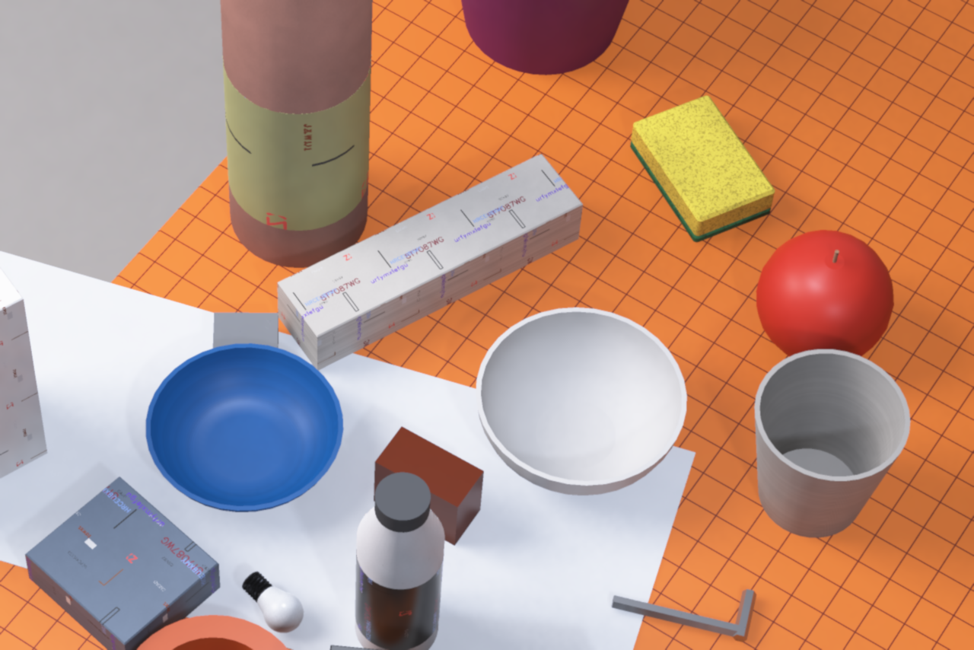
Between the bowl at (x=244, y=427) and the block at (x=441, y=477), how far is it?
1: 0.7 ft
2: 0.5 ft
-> 2
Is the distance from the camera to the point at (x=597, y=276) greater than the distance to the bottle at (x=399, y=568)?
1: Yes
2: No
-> 1
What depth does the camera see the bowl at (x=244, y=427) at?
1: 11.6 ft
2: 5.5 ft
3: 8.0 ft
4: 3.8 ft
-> 2
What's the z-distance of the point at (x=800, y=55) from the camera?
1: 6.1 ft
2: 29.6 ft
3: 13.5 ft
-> 1
